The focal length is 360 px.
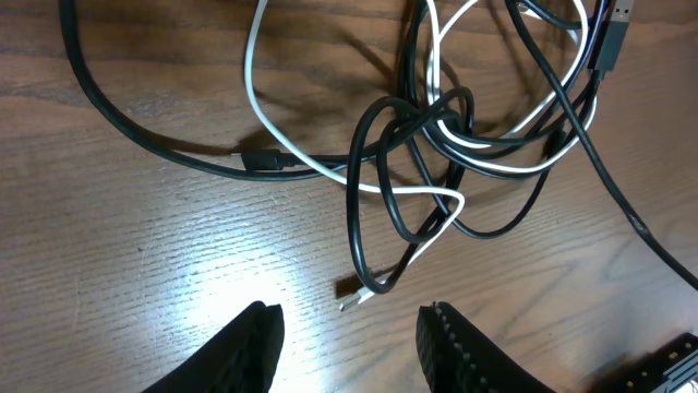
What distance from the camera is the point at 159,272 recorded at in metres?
0.174

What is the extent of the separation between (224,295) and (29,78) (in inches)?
4.96

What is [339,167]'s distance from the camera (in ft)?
0.621

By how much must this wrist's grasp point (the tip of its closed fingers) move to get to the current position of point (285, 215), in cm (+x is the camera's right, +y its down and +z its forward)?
(-3.5, -2.4, 9.8)

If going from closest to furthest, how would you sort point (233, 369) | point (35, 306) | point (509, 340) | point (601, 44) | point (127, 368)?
point (233, 369) < point (35, 306) < point (127, 368) < point (601, 44) < point (509, 340)

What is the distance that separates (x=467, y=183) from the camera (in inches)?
9.55

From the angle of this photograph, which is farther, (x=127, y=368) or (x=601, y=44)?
(x=601, y=44)

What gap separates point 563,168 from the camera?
28.1cm

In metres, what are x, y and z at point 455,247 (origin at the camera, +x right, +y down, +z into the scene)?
(0.074, 0.036, 0.254)

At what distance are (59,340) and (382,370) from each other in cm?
19.5

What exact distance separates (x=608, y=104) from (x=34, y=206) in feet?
1.222

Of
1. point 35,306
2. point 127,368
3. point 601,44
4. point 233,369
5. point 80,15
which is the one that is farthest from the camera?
point 601,44

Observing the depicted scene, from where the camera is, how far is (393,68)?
0.642ft

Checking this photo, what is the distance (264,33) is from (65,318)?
0.161 m

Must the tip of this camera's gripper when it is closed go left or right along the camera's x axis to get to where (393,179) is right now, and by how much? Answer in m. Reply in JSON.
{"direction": "right", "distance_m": 0.026}

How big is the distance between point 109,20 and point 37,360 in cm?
15.6

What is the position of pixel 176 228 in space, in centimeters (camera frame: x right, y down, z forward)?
(-8.5, 1.5, 17.2)

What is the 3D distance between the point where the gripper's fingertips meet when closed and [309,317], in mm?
132

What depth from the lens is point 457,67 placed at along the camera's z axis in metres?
0.213

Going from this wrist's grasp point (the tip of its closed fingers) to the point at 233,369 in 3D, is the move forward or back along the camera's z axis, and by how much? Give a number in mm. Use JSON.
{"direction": "back", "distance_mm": 27}

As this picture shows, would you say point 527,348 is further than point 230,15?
Yes

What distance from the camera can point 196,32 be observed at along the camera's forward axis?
0.499 feet

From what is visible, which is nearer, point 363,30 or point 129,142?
point 129,142

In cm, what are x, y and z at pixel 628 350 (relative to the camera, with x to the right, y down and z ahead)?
(33.8, 18.8, 42.8)

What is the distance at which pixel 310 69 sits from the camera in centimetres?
17.7

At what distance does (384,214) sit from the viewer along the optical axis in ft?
0.724

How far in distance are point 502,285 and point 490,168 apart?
11.8cm
